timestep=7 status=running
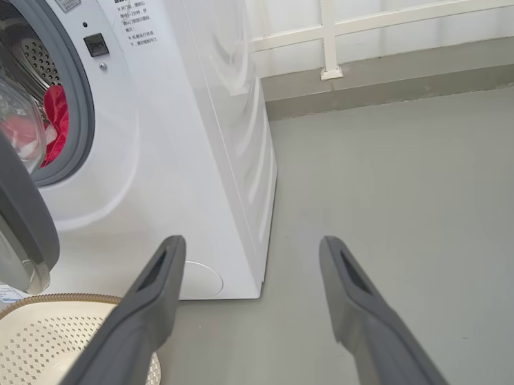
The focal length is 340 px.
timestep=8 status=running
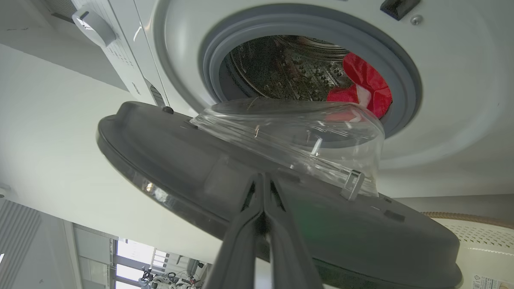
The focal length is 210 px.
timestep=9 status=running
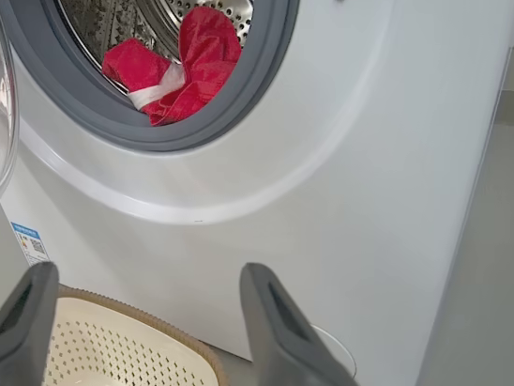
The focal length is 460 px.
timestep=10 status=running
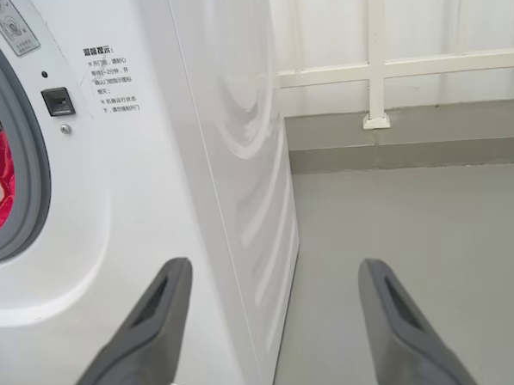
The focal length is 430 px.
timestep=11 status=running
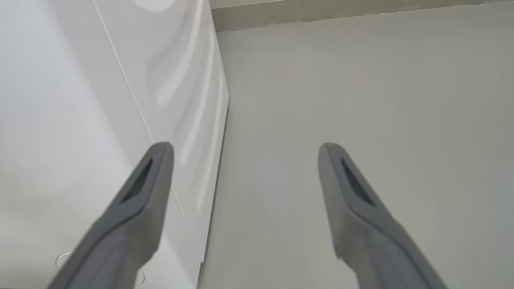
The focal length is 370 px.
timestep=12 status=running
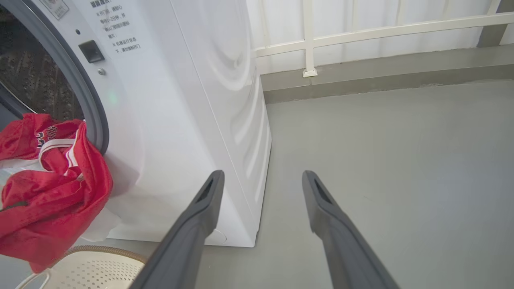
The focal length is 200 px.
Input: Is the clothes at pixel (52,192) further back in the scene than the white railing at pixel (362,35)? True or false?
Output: false
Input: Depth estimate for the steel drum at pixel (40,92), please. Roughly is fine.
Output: 42 cm
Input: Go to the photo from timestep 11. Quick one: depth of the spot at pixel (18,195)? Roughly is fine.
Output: 35 cm
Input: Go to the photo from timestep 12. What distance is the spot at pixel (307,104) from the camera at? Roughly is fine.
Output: 92 cm
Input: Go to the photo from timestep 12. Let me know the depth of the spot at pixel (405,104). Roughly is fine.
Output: 77 cm
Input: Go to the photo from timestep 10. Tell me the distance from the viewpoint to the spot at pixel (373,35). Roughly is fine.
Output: 101 cm
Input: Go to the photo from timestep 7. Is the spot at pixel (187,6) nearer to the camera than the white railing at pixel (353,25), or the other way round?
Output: the spot at pixel (187,6)
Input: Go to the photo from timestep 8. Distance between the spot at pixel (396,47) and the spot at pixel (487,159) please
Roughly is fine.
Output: 24 cm
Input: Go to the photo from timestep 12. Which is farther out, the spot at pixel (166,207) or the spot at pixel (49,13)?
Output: the spot at pixel (166,207)
